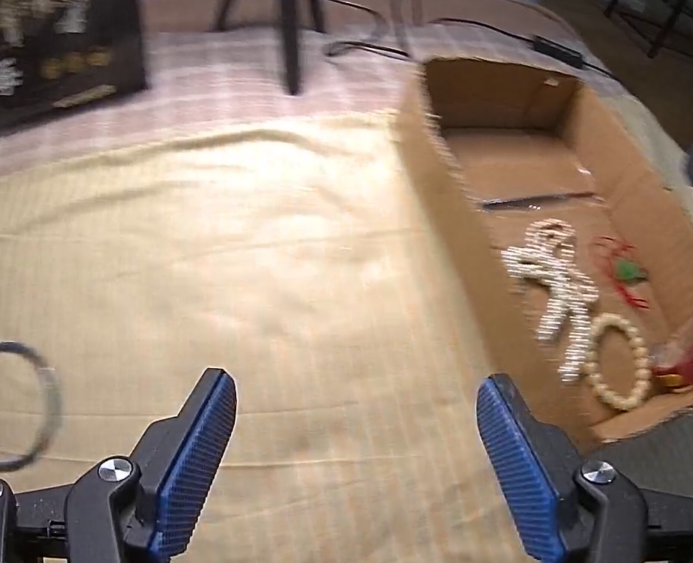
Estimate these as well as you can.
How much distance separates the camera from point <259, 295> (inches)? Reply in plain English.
Along the camera's viewing axis, point <259, 295> is 9.8 inches out.
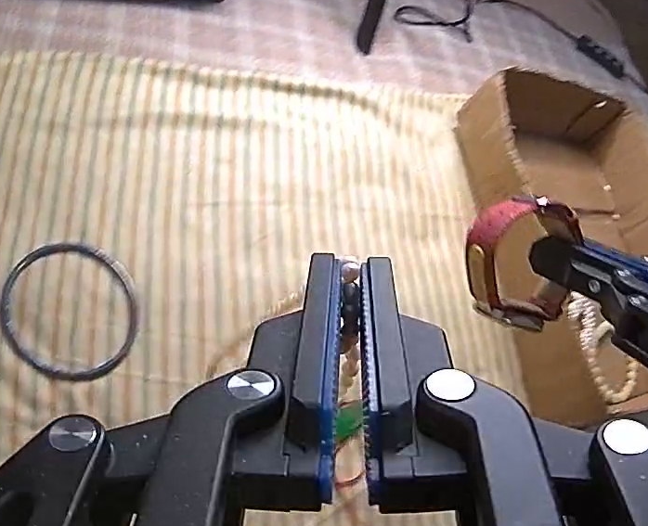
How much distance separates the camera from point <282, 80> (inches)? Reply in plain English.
Along the camera's viewing axis, point <282, 80> is 14.8 inches out.
